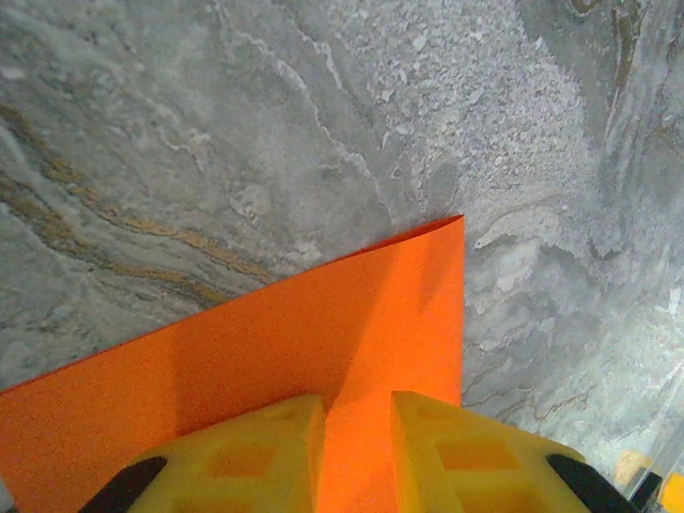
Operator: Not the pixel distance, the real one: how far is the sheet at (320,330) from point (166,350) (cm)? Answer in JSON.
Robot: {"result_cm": 3.0}
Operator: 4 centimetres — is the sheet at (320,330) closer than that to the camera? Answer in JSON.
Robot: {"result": false}
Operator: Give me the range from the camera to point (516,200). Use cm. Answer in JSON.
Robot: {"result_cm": 12.5}
